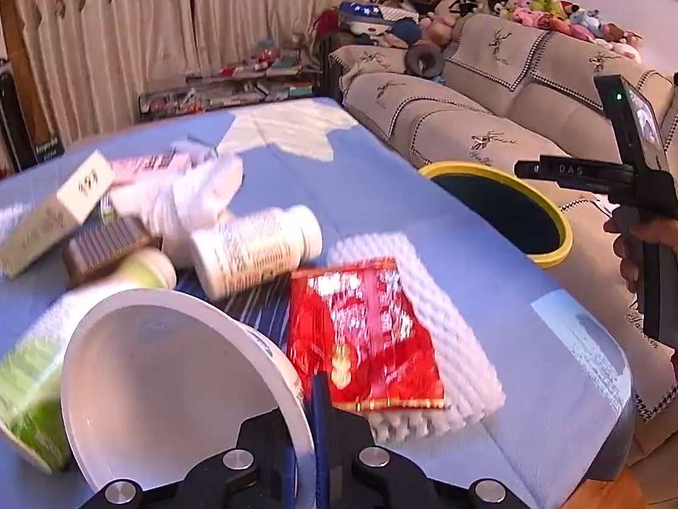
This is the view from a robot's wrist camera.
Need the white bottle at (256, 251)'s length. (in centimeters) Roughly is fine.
9 centimeters
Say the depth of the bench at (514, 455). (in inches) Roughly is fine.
7 inches
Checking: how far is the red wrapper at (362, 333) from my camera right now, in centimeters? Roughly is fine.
20 centimeters
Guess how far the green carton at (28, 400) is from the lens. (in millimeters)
136 millimeters
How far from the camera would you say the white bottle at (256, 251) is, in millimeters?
236 millimeters
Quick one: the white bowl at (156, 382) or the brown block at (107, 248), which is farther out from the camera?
the brown block
